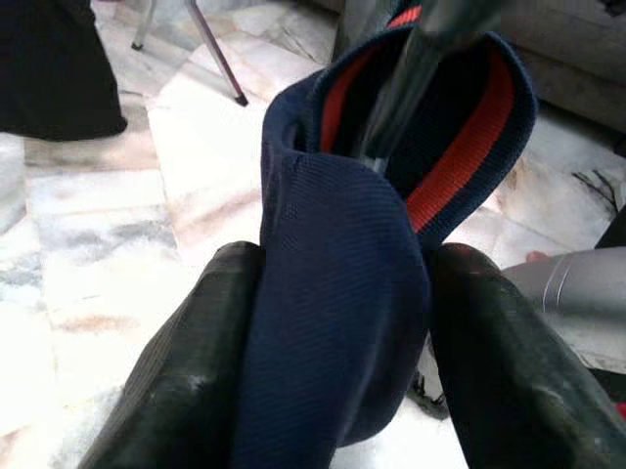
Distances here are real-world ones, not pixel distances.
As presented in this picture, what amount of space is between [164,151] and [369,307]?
3.385 ft

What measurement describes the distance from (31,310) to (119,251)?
0.192 meters

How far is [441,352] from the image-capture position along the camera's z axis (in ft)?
0.274

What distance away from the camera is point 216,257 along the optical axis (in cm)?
8.1

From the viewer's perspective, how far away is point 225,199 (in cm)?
95.2

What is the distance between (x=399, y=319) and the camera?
0.237 ft

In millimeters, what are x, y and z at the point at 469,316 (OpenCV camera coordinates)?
(28, 15, 72)

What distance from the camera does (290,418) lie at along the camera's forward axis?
5.8 centimetres

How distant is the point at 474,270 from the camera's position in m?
0.078

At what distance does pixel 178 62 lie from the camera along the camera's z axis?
1.165 meters

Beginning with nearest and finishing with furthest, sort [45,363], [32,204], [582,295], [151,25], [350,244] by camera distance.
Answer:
[350,244]
[582,295]
[45,363]
[32,204]
[151,25]

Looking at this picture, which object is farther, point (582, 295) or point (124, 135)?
point (124, 135)

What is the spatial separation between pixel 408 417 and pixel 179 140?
0.840 m

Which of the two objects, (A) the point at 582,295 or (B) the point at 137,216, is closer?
(A) the point at 582,295

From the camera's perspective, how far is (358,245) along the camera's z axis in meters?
0.065

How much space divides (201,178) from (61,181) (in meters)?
0.319

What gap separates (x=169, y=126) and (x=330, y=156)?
1.075 m

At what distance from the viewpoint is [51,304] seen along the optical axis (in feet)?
2.555

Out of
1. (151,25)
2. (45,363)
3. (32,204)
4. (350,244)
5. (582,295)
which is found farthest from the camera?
(151,25)

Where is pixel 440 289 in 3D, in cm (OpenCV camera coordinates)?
(2.7, 1.2, 8.5)

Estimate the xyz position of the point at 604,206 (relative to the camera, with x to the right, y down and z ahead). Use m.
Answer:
(0.834, -0.080, 1.129)

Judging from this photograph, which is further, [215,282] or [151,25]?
[151,25]

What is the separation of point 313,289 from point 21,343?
2.940 ft
